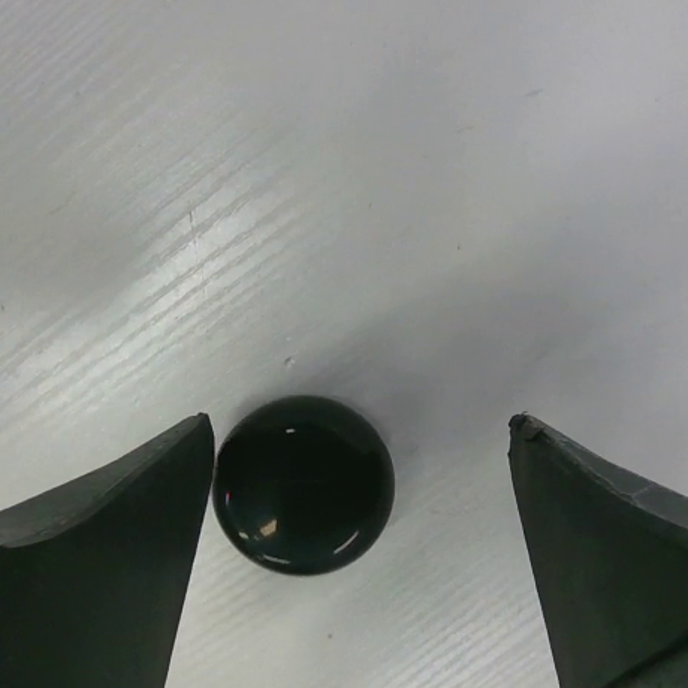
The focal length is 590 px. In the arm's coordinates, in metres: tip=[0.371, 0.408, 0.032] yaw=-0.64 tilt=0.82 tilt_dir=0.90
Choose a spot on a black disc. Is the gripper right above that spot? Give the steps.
Black disc: pixel (302, 489)
Going straight down, the gripper lands at: (360, 423)
Offset right in the picture ≈ -0.015 m
Offset up in the picture ≈ -0.016 m
Picture right, in the arm's axes = (cos(yaw), sin(yaw)) = (cos(-0.64), sin(-0.64)) = (0.802, -0.597)
Picture up, in the arm's axes = (-sin(yaw), cos(yaw)) = (0.597, 0.802)
Move = offset right × picture right + offset up × picture up = -0.015 × (0.802, -0.597) + (-0.016) × (0.597, 0.802) = (-0.022, -0.004) m
Goal = tip + move = (0.371, 0.408) + (-0.022, -0.004) = (0.349, 0.404) m
Length of the move = √((-0.022)² + (-0.004)²) = 0.022 m
Lined up (within 0.02 m)? 0.022 ≥ 0.02, so no
